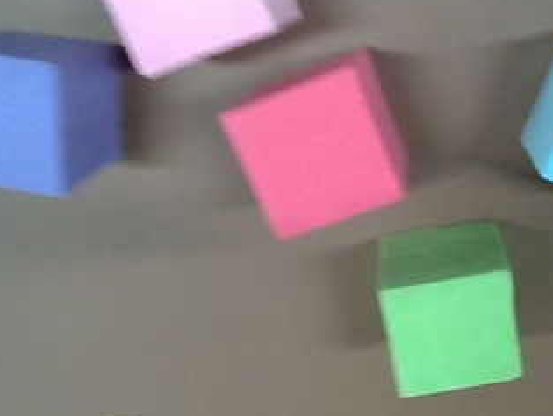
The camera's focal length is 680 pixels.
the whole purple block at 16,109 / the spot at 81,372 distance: 18.6 cm
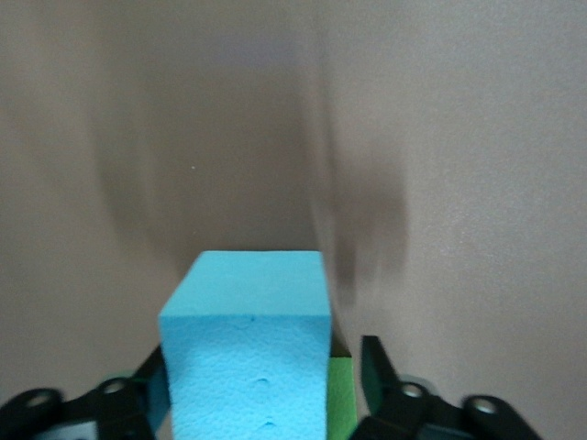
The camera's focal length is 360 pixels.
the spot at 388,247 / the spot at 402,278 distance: 1.7 cm
